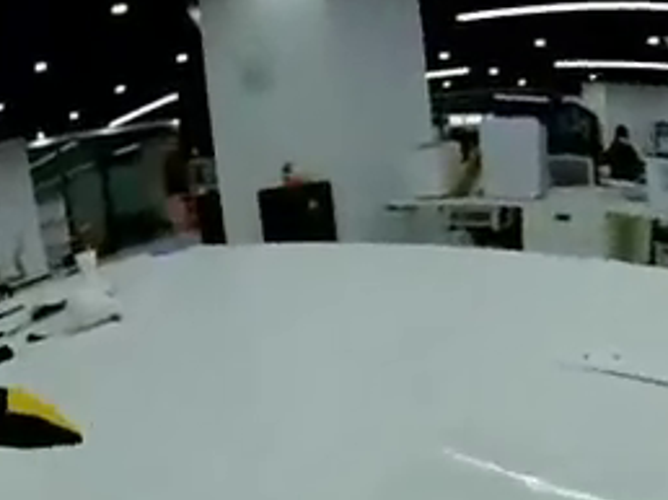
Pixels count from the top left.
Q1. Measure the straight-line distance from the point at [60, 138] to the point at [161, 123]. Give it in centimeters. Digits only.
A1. 114.2

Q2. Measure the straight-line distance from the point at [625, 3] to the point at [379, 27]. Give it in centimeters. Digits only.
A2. 255.9

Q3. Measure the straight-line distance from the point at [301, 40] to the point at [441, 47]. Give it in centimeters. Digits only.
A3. 346.5

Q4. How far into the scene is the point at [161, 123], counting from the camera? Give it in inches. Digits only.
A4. 230.5

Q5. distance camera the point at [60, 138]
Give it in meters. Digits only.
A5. 5.518

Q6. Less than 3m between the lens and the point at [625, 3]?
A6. no

